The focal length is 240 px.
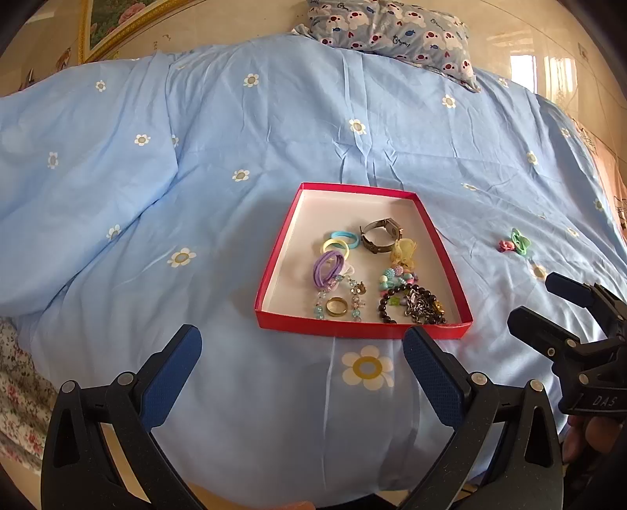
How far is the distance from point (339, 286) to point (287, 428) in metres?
0.157

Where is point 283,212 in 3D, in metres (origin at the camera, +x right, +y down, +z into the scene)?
(-0.034, -0.082, 0.437)

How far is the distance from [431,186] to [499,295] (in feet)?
1.067

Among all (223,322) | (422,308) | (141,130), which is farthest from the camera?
(141,130)

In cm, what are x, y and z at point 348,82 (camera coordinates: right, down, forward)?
(12.5, -47.5, 52.3)

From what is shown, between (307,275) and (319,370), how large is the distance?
0.385 feet

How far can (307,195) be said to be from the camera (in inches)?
16.94

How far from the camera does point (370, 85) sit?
528mm

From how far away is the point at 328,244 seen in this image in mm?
317

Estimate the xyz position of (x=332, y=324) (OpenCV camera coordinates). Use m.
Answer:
(0.026, 0.058, 0.203)

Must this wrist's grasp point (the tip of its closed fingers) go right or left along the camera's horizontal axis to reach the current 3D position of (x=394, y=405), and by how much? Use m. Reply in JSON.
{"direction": "right", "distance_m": 0.074}

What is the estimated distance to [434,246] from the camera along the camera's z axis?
300 mm

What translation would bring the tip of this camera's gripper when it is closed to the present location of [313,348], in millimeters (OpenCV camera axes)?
(11, 50, 84)

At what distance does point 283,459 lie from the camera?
0.143 m

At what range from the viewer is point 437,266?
0.277 meters

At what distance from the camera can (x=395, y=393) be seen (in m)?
0.166

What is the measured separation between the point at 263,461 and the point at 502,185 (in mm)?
752

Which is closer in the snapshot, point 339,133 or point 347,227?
point 347,227

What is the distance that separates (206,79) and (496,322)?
88.2 cm

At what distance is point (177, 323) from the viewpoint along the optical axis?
0.259 metres

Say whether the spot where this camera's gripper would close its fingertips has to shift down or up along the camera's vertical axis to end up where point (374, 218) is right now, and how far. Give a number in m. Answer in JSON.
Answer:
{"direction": "up", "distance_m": 0.098}

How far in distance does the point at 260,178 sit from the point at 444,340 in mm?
521

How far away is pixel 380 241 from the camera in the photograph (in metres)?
0.330

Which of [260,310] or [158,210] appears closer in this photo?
[260,310]

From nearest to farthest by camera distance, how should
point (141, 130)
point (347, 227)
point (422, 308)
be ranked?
point (422, 308), point (347, 227), point (141, 130)

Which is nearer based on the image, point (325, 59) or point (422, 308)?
point (422, 308)

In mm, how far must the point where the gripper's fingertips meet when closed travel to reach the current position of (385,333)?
110
